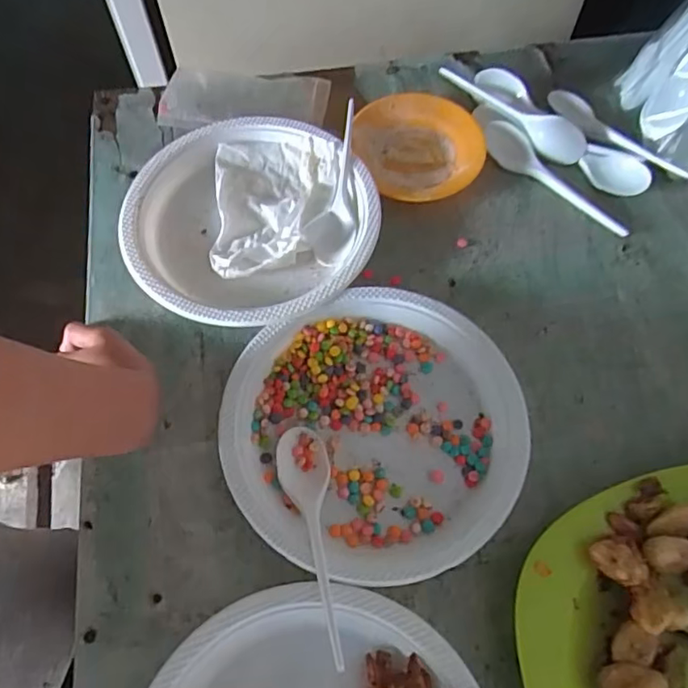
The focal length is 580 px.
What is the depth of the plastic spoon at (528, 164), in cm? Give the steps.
Edges: (494, 120), (620, 237)
Actual span across the line of sight ≈ 15.2 cm
Span in pixels = √((620 − 494)² + (237 − 120)²) = 172 px
Distance from the camera = focal length × actual span / span in pixels = 580 × 15.2 / 172 = 51.3 cm
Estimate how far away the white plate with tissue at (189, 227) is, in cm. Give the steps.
Edges: (117, 222), (382, 222)
Actual span across the line of sight ≈ 21.9 cm
Span in pixels = 382 − 117 = 265 px
Distance from the camera = focal length × actual span / span in pixels = 580 × 21.9 / 265 = 47.9 cm
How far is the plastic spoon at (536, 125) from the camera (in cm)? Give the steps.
Edges: (441, 67), (580, 160)
Actual span across the line of sight ≈ 15.5 cm
Span in pixels = √((580 − 441)² + (160 − 67)²) = 167 px
Distance from the camera = focal length × actual span / span in pixels = 580 × 15.5 / 167 = 53.8 cm
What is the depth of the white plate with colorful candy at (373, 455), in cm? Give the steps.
Edges: (217, 438), (531, 438)
Actual span across the line of sight ≈ 21.9 cm
Span in pixels = 531 − 217 = 314 px
Distance from the camera = focal length × actual span / span in pixels = 580 × 21.9 / 314 = 40.5 cm
